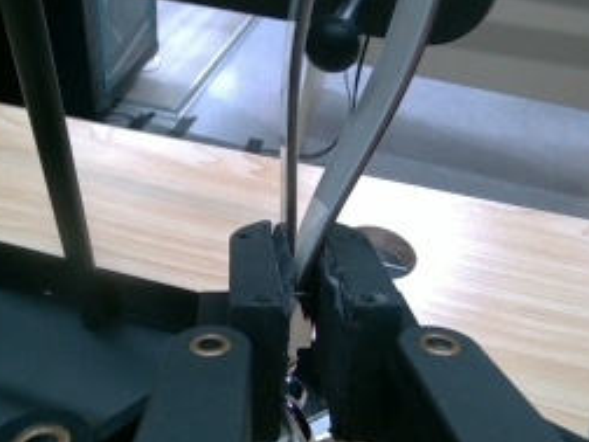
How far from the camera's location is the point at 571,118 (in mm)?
2181

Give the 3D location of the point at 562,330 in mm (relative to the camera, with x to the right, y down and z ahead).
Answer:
(153, 63, 301)

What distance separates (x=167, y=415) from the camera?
5.6 centimetres

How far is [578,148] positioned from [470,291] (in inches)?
76.32

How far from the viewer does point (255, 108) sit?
1.868 m

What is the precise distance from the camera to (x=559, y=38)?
1.332 m

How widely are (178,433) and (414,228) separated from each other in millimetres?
317

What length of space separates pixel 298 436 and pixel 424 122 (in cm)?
196.5

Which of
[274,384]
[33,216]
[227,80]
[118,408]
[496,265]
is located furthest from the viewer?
[227,80]

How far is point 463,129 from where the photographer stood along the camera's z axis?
1981mm

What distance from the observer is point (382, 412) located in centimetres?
8.2

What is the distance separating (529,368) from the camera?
27.5cm

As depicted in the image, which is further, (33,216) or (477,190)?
(477,190)

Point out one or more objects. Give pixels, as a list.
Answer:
- thin metal utensil (368, 99)

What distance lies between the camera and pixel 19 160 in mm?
353

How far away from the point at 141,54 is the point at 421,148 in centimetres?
106.9

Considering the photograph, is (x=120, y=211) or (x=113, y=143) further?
(x=113, y=143)

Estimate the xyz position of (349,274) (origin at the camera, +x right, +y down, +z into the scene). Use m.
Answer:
(0.009, 0.009, 0.087)
